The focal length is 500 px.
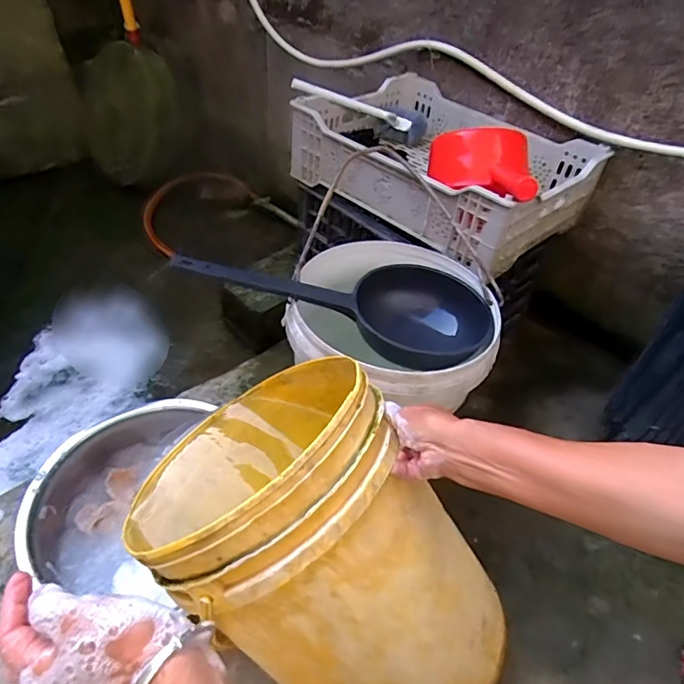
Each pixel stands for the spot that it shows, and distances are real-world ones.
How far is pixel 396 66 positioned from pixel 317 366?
0.94 metres

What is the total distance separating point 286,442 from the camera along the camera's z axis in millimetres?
706

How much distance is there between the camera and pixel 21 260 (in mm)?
1485

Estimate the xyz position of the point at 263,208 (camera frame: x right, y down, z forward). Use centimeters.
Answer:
(-27.8, -47.3, 178.8)

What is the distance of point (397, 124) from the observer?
1192mm

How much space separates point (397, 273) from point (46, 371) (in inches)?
38.86

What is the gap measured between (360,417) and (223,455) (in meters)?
0.26

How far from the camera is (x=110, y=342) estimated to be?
134.5 cm

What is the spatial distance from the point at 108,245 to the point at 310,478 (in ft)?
4.46

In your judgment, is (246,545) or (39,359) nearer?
(246,545)

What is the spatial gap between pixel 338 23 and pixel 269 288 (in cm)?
95.5

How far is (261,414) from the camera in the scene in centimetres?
70.4

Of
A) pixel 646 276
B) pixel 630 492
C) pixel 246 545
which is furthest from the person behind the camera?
pixel 646 276

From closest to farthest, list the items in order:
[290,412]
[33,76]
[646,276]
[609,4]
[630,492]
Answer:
[630,492] → [290,412] → [609,4] → [646,276] → [33,76]

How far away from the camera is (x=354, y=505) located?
1.476 feet

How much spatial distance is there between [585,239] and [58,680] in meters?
1.18

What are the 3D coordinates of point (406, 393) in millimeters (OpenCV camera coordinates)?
(82, 66, 639)

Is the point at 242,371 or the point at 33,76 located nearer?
the point at 242,371

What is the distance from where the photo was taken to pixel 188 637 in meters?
0.28

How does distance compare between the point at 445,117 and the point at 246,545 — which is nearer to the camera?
the point at 246,545

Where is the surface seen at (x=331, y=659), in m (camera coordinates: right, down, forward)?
(-0.010, 0.299, 0.475)

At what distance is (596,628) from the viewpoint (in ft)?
2.59

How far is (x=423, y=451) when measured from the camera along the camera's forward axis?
0.45m
